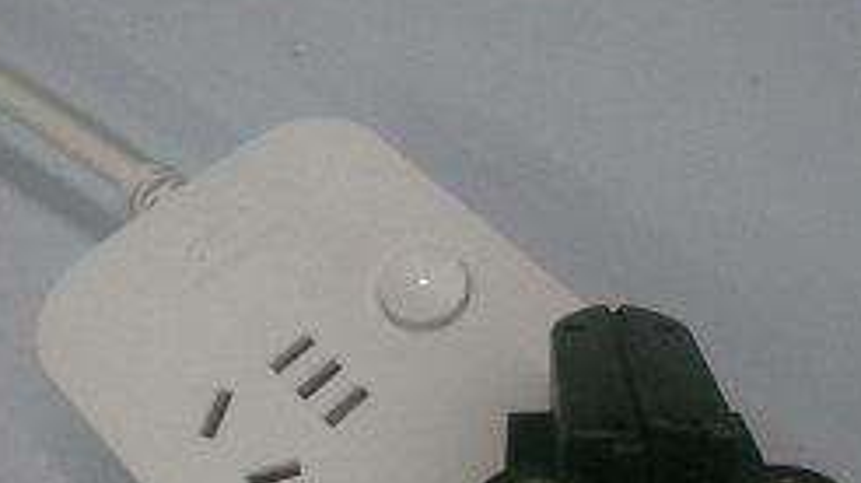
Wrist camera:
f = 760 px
(1) Judging by the photo, is the round button more to the left or more to the right than the power strip?
Solution: right
(2) Check this for me: is the round button narrower than 3 cm? Yes or no?
Solution: yes
